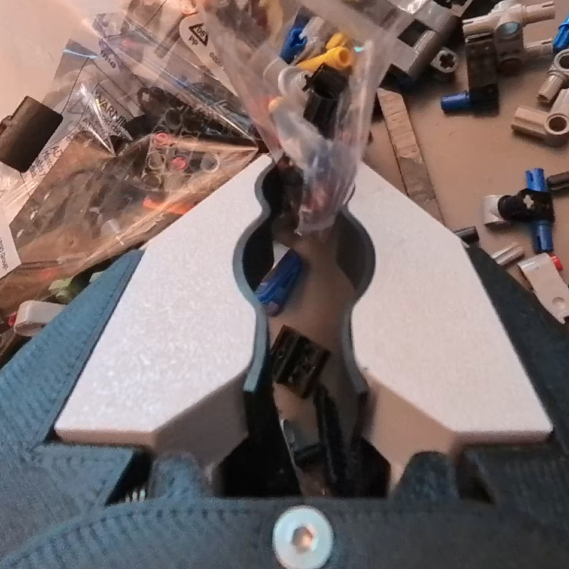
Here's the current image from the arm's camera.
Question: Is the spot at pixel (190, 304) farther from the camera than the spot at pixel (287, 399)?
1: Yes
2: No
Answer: 2

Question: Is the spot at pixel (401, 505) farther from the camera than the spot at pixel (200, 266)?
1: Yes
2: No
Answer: 2

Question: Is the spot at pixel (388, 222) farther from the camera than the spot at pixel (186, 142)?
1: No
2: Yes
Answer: 1

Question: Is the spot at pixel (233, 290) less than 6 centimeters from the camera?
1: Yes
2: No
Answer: 2

